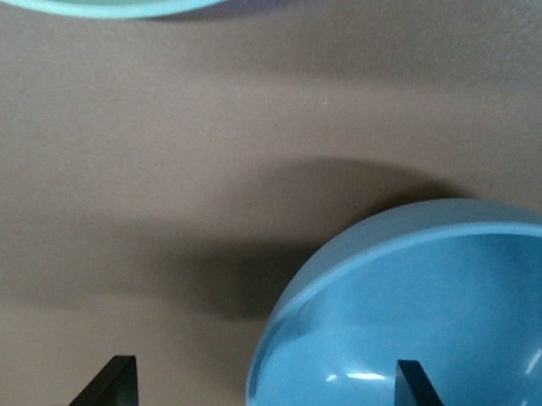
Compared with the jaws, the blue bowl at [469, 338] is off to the right.
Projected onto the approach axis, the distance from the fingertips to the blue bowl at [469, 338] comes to 29 millimeters.
